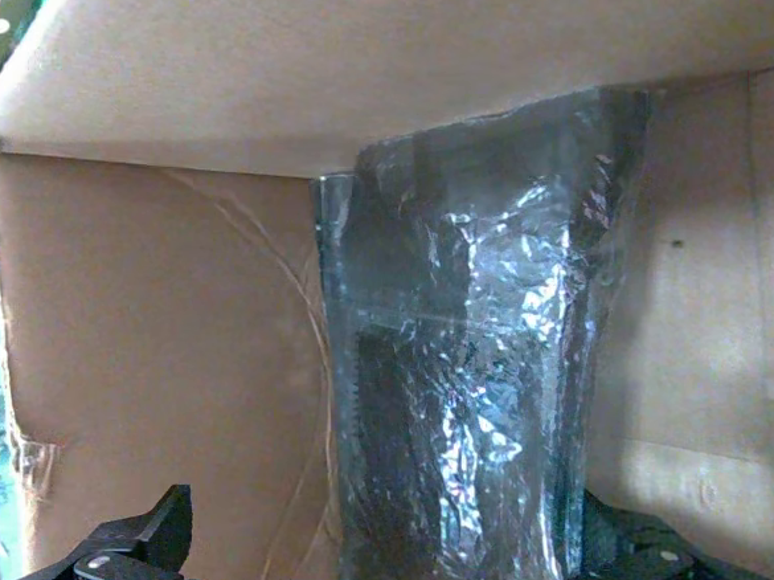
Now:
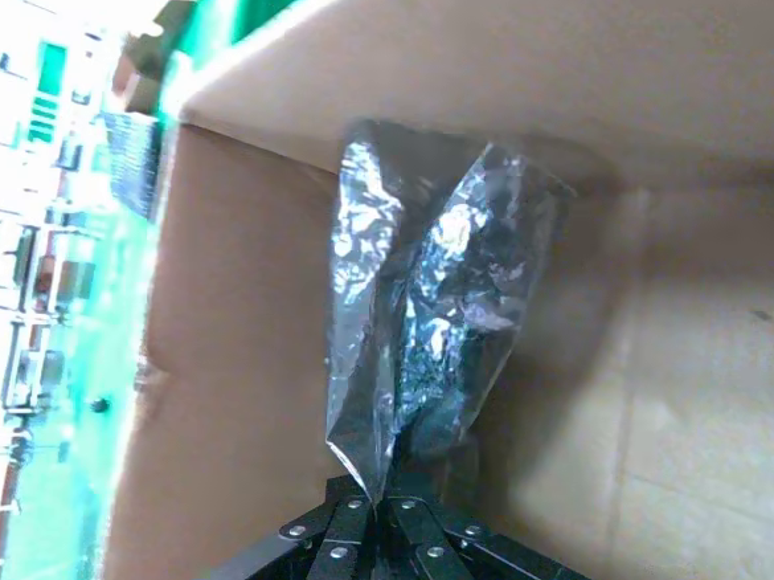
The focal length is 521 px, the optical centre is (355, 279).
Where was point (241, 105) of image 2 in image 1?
[52, 121]
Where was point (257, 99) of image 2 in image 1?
[66, 113]
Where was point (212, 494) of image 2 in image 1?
hidden
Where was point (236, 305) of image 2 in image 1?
[121, 346]
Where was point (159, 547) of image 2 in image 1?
out of view
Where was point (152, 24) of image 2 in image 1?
out of view
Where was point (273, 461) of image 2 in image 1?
[209, 497]
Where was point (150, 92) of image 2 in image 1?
hidden
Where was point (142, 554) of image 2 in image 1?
out of view
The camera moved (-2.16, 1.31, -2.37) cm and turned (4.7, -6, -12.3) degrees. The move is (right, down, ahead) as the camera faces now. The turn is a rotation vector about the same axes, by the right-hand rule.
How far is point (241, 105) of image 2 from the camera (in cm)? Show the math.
Match in image 1: (52, 121)
Lens distortion: small
Without the rotation = (52, 121) rotated by (-4.7, 6, 12.3) degrees = (159, 122)
Shift in x = 159 - 241 = -82 px
Pixels from centre = 159 - 355 = -196 px
Depth = (focal length * move right - pixels from centre * move ahead) / shift = (521 * (-2.16) - (-196) * (-2.37)) / (-82) = (-1125.36 - 464.52) / (-82) = -1589.88 / (-82) = 19.4 cm
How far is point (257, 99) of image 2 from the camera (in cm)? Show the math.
Match in image 1: (66, 113)
Lens distortion: small
Without the rotation = (66, 113) rotated by (-4.7, 6, 12.3) degrees = (173, 118)
Shift in x = 173 - 257 = -84 px
Pixels from centre = 173 - 355 = -182 px
Depth = (focal length * move right - pixels from centre * move ahead) / shift = (521 * (-2.16) - (-182) * (-2.37)) / (-84) = (-1125.36 - 431.34) / (-84) = -1556.7 / (-84) = 18.5 cm
